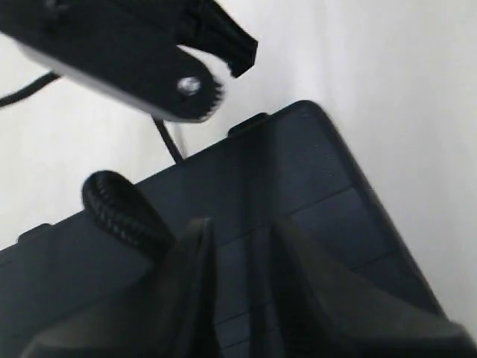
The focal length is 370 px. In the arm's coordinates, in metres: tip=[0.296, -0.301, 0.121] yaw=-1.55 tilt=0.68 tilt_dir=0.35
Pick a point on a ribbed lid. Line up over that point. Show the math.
Ribbed lid: pixel (314, 171)
Going straight down, the gripper lands at: (293, 264)
Error right in the image ≈ 0.020 m
Error up in the image ≈ 0.052 m
Image right, in the arm's axes = (cos(yaw), sin(yaw)) = (cos(-1.55), sin(-1.55)) = (0.021, -1.000)
Image up, in the arm's axes = (-sin(yaw), cos(yaw)) = (1.000, 0.021)
Move = error right × image right + error up × image up = 0.020 × (0.021, -1.000) + 0.052 × (1.000, 0.021) = (0.052, -0.019) m
New position = tip + move = (0.296, -0.301) + (0.052, -0.019) = (0.348, -0.320) m
Length of the move = √(0.052² + (-0.019)²) = 0.055 m
Lined up before the move (within 0.02 m)? 0.055 ≥ 0.02, so no
